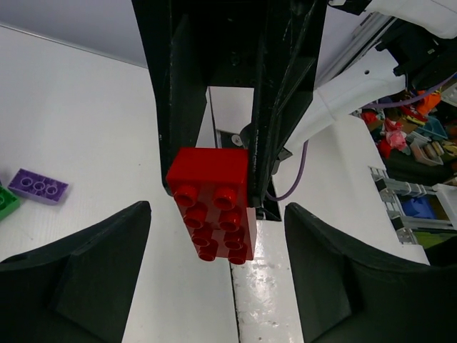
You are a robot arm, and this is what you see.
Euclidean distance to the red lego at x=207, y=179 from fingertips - 45 mm
